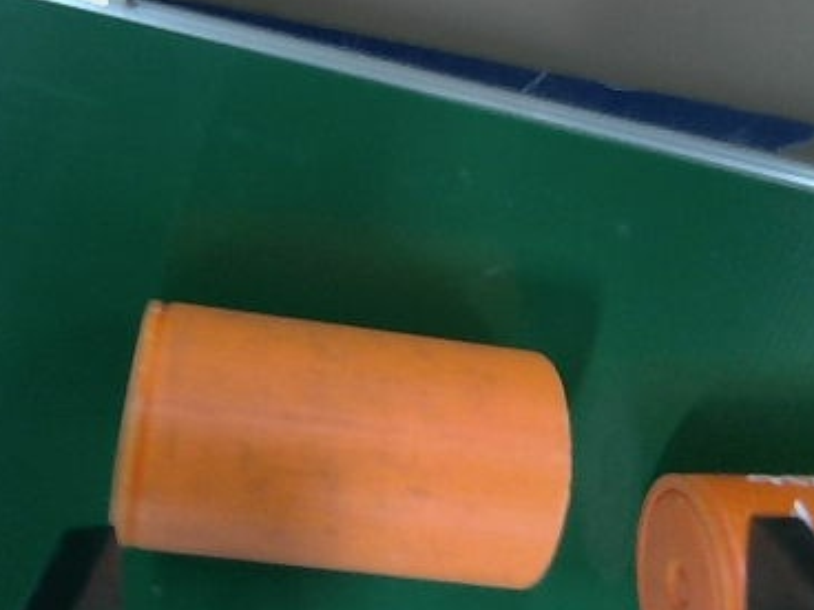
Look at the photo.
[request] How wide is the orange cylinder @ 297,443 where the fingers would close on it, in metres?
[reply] I'd say 0.048 metres.
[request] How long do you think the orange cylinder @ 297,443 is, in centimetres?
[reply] around 9.1 centimetres
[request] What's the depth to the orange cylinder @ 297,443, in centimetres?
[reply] Its depth is about 20.2 centimetres.
